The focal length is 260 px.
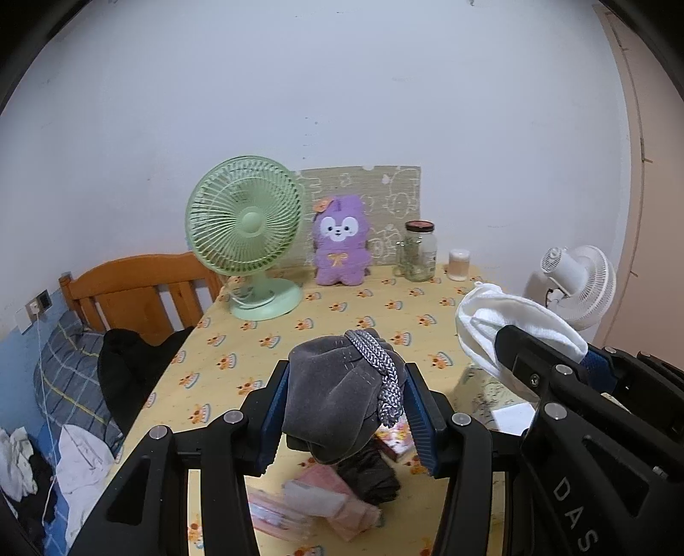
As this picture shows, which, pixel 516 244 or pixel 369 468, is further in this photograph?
pixel 516 244

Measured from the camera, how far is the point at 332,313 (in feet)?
1.77

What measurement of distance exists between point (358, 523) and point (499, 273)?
835 mm

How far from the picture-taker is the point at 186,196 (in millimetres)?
622

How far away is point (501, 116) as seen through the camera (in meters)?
0.53

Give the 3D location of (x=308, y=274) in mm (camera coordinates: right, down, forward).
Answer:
(-100, -68, 711)

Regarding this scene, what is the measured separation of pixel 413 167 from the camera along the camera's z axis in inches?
24.48

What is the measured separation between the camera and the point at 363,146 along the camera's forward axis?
594 millimetres

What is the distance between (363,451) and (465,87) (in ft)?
2.80

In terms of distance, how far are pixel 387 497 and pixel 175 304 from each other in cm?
84.9

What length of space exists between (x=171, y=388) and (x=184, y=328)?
1.783ft

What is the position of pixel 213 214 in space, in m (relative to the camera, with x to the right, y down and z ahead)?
(-0.215, -0.140, 0.378)

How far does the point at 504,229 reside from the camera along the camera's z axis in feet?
2.30

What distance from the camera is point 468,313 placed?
4.64 inches

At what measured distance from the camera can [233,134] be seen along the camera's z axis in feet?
1.82

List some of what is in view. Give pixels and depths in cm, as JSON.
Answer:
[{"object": "small cup", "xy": [458, 258], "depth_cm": 61.2}, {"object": "green fan", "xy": [246, 235], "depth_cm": 40.8}, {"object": "wooden chair", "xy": [131, 290], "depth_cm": 72.0}, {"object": "purple plush", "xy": [343, 248], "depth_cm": 61.3}, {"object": "dark grey drawstring pouch", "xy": [337, 397], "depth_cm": 9.0}, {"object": "dark cloth", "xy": [367, 471], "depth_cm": 21.6}]

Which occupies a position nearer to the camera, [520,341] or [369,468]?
[520,341]

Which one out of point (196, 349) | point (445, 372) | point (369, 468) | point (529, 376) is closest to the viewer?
point (529, 376)
